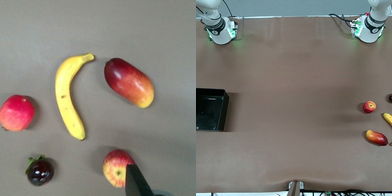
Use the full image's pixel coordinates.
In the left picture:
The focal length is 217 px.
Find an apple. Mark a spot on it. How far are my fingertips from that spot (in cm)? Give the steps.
Where the fingertips would meet: pixel (61, 175), depth ≈ 16.4 cm
Apple: pixel (116, 167), depth ≈ 43.4 cm
Ahead = object depth - fingertip depth = 43.4 - 16.4 = 27.0 cm
Right of the fingertips ≈ 9.4 cm
Down from the fingertips ≈ 8.7 cm
Distance = √(ahead² + right² + down²) = √(27.0² + 9.4² + 8.7²) = 29.9 cm
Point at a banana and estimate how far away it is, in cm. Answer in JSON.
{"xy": [69, 97], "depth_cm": 46.6}
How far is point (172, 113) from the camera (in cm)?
47.0
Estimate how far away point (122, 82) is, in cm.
42.7
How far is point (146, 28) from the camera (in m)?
0.465
